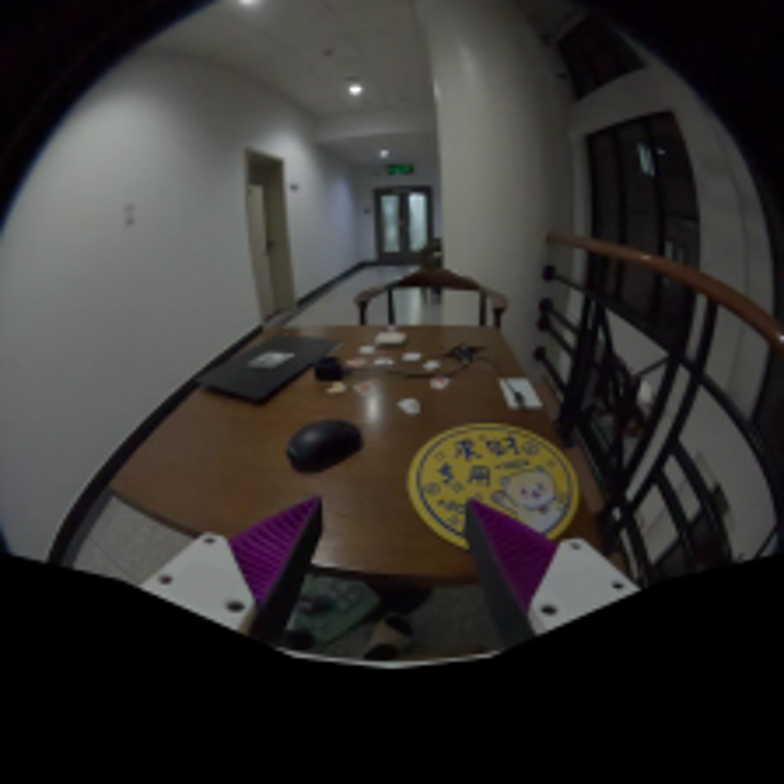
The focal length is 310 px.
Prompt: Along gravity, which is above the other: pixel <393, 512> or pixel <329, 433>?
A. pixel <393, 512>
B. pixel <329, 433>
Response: B

